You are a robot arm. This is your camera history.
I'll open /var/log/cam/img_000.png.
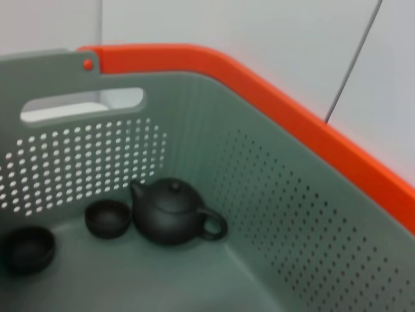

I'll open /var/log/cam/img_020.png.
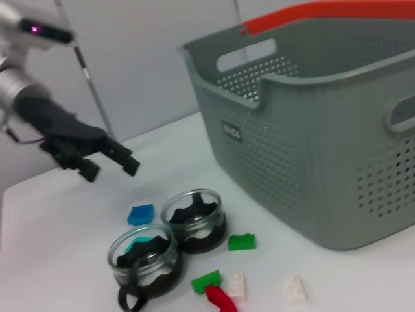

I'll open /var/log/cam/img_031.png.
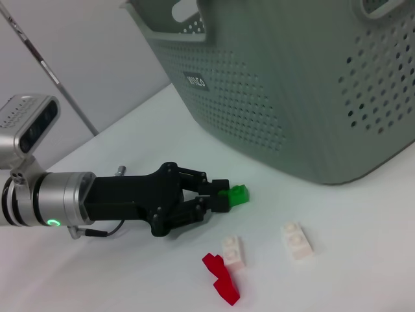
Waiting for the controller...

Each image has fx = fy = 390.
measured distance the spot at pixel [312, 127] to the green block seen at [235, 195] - 0.118 m
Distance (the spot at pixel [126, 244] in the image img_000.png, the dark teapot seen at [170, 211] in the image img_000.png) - 0.059 m
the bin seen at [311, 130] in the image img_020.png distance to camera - 0.343 m
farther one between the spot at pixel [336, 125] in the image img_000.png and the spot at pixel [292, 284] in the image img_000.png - The spot at pixel [292, 284] in the image img_000.png
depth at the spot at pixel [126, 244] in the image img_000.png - 0.421 m
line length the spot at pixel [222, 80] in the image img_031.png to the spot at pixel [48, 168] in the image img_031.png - 0.525 m
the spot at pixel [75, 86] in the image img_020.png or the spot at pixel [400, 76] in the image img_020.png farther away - The spot at pixel [75, 86] in the image img_020.png
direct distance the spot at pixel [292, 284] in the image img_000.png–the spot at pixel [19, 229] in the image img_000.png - 0.269 m
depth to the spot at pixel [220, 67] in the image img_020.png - 0.903 m
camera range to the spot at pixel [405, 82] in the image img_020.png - 0.330 m
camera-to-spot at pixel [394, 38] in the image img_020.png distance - 0.521 m
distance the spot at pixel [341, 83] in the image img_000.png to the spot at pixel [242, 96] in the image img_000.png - 0.096 m
